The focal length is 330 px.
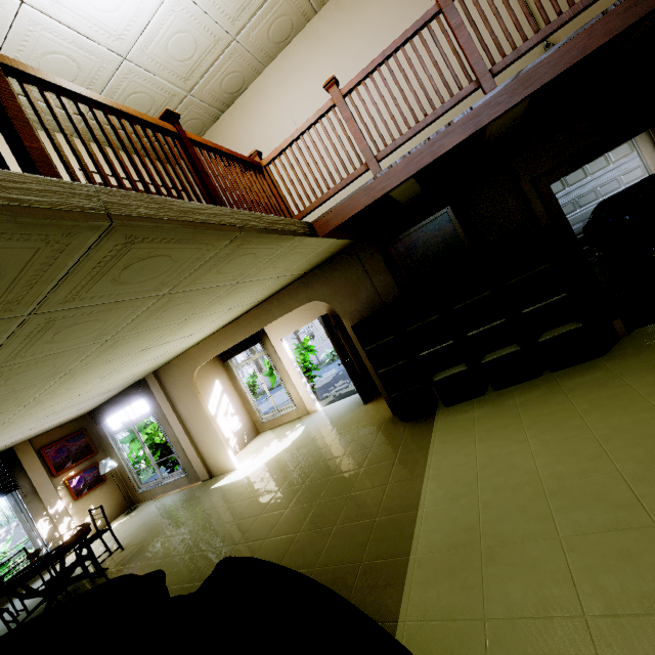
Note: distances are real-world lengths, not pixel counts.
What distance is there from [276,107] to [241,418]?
7.38 m

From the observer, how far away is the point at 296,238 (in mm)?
3324

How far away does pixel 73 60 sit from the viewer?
143 inches

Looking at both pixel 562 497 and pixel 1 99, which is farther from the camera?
pixel 562 497

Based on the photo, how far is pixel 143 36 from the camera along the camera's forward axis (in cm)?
377

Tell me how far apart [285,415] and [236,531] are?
182 inches

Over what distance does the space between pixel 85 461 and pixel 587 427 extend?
10.6m

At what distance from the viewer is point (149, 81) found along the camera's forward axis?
4.31m

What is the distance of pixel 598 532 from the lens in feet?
6.55

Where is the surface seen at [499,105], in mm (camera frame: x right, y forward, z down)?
(1505, 2857, -1933)

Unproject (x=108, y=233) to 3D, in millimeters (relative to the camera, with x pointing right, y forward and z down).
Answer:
(-1080, 1619, -463)

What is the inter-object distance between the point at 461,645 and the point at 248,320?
529 cm

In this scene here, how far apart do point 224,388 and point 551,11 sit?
930 centimetres

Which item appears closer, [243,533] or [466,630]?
[466,630]

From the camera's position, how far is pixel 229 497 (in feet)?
18.9

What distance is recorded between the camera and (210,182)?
276cm

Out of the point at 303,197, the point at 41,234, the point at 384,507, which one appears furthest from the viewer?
the point at 303,197

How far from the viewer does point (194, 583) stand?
3.73m

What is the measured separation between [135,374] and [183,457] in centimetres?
257

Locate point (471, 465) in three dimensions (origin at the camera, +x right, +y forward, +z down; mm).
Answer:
(1418, 3229, 1357)

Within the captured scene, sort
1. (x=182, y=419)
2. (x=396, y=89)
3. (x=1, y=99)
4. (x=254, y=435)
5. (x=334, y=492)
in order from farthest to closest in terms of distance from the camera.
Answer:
(x=254, y=435), (x=182, y=419), (x=396, y=89), (x=334, y=492), (x=1, y=99)

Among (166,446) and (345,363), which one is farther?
(166,446)

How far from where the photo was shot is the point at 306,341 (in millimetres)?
9969
